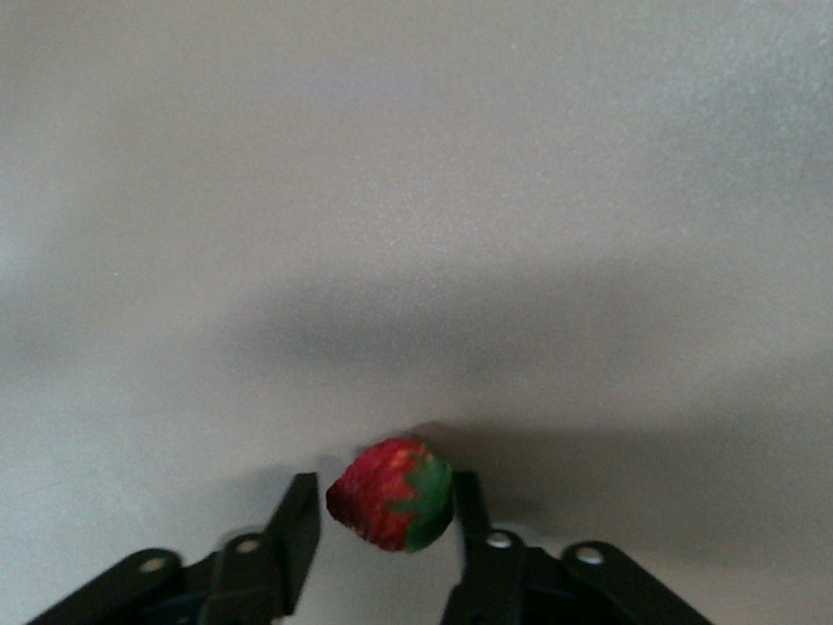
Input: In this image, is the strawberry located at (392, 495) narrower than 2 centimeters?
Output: no
